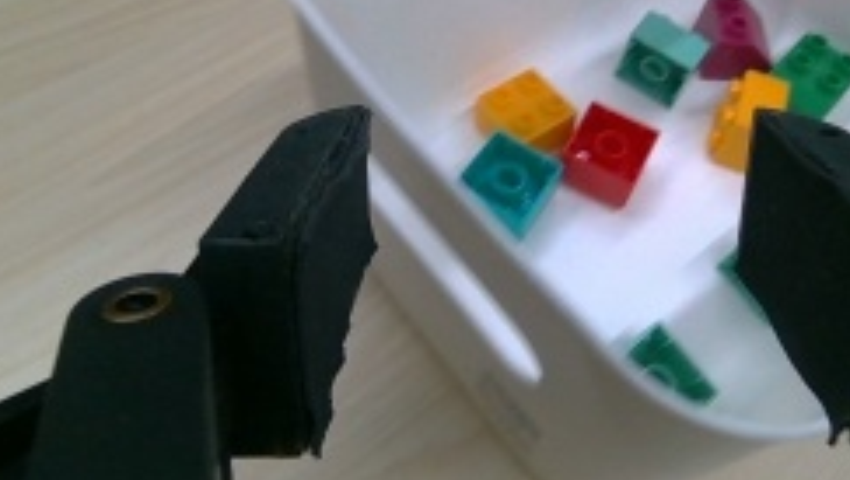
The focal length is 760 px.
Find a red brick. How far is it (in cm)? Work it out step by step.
Position in the image: (610, 152)
Edge pixels: (587, 193), (625, 117)
Apparent size = sqrt((625 - 587)^2 + (193 - 117)^2) = 85 px
Actual size ≈ 3.6 cm
Depth = focal length * actual size / apparent size = 760 * 3.6 / 85 = 32.2 cm
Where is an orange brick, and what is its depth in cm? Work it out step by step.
Position in the image: (529, 110)
Edge pixels: (480, 95), (575, 120)
Apparent size = sqrt((575 - 480)^2 + (120 - 95)^2) = 98 px
Actual size ≈ 4.2 cm
Depth = focal length * actual size / apparent size = 760 * 4.2 / 98 = 32.6 cm
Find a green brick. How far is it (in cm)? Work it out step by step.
Position in the image: (816, 71)
Edge pixels: (789, 49), (839, 99)
Apparent size = sqrt((839 - 789)^2 + (99 - 49)^2) = 71 px
Actual size ≈ 3.1 cm
Depth = focal length * actual size / apparent size = 760 * 3.1 / 71 = 33.2 cm
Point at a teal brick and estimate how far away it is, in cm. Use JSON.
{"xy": [512, 183], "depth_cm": 30.5}
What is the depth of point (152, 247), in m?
0.300
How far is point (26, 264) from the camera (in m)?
0.292
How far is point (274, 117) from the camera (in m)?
0.338
